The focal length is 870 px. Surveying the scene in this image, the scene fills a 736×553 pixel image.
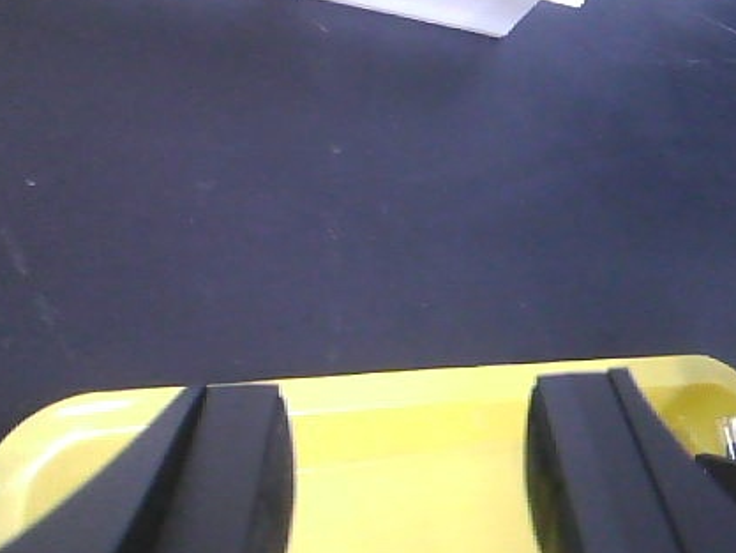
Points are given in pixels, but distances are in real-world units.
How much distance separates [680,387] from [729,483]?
51mm

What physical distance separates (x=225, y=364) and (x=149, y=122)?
11.6cm

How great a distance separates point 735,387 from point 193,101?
0.915 ft

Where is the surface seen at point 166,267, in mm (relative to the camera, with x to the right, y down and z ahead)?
(-79, -4, 347)

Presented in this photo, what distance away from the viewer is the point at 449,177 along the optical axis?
434 millimetres

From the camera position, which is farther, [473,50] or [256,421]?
[473,50]

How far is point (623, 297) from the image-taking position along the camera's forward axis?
0.440 metres

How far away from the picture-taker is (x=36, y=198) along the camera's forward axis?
340mm

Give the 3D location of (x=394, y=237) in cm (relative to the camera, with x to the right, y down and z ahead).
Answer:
(1.2, -1.8, 40.0)

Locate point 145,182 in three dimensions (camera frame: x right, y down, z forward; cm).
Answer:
(-9.2, -3.9, 36.3)

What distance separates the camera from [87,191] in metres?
0.351

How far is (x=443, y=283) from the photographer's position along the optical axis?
398 mm

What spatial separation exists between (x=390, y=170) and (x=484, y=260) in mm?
63

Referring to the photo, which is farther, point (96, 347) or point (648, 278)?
point (648, 278)

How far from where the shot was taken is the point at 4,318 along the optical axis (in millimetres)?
313

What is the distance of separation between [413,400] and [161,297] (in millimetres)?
104

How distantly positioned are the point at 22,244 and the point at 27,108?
2.55 inches

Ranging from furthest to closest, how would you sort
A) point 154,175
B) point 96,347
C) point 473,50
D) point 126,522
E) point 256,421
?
point 473,50 > point 154,175 > point 96,347 > point 256,421 > point 126,522

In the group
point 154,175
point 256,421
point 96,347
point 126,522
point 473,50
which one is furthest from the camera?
point 473,50

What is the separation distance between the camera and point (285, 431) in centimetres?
11.1

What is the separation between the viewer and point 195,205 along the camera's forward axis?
367 millimetres

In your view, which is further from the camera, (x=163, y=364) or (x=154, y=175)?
(x=154, y=175)

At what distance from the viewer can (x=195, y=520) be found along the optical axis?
90mm
